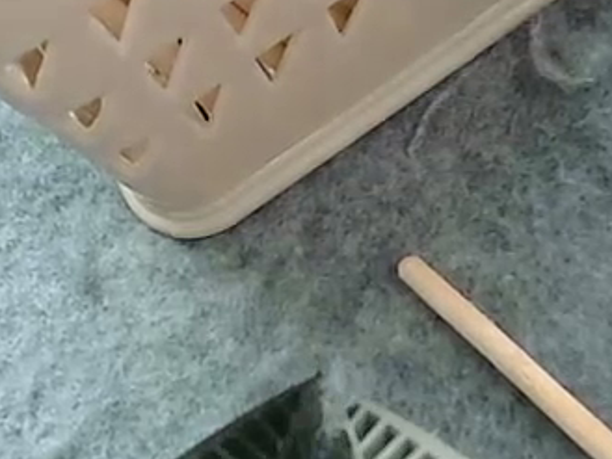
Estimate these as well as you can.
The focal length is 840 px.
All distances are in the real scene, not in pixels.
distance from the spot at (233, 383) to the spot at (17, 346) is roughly 5.3 centimeters
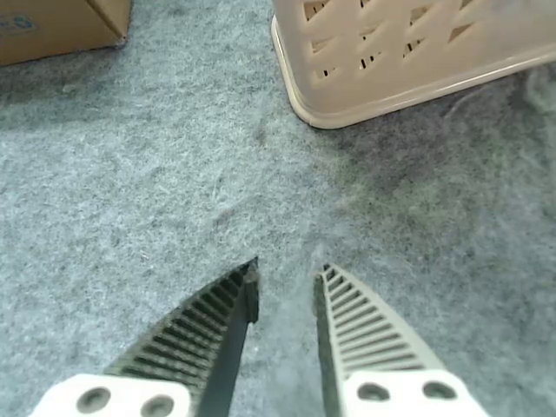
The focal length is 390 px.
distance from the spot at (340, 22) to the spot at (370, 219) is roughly 7.3 centimeters
